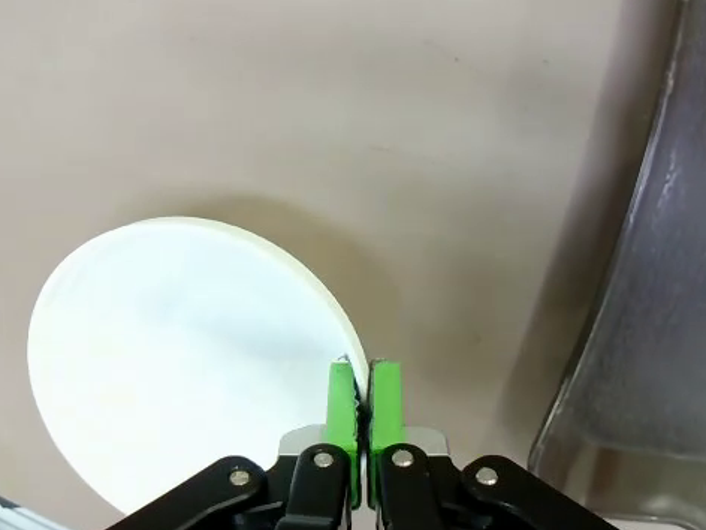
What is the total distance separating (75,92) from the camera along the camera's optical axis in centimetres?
17.2

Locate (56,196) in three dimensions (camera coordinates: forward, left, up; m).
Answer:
(0.185, 0.113, 0.025)

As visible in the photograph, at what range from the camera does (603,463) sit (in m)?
0.19

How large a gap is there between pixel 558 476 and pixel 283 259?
0.427 ft

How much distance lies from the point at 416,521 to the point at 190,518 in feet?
0.13

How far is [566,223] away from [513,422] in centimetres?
7.9

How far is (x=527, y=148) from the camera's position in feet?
0.54

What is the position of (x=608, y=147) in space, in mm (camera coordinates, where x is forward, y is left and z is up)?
(162, -83, 38)

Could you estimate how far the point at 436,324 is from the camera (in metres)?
0.19

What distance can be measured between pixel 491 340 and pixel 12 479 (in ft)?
0.84

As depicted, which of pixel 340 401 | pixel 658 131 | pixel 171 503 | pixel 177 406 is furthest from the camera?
pixel 177 406

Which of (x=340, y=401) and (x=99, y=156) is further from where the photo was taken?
(x=99, y=156)

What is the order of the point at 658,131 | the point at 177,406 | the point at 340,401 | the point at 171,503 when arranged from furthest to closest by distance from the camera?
1. the point at 177,406
2. the point at 658,131
3. the point at 340,401
4. the point at 171,503

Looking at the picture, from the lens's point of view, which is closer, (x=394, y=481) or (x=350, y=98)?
(x=394, y=481)

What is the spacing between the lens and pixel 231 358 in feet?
0.56

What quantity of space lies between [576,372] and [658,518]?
7.8 cm

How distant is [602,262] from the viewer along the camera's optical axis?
0.17 meters

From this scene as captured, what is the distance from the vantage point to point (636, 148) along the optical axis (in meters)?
0.16

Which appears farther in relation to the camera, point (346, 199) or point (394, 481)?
point (346, 199)

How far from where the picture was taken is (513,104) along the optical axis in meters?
0.16

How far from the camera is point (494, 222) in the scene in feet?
0.57

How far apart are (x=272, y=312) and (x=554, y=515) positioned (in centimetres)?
10.0

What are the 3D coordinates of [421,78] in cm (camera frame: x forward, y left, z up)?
(16.1, -2.1, 5.8)
